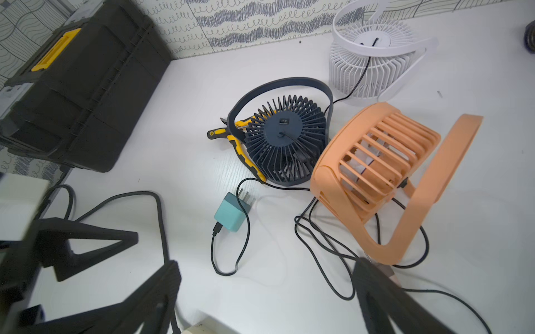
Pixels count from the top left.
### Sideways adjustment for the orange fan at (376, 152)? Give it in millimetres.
right 102 mm

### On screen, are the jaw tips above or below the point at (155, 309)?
above

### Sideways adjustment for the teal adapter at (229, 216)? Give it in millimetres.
left 57 mm

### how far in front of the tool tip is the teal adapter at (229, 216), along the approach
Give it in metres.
0.16 m

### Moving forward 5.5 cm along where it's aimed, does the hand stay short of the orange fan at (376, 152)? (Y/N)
Y

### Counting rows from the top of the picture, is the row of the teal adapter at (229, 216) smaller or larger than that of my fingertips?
smaller

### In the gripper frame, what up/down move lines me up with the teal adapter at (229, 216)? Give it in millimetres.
down 111 mm

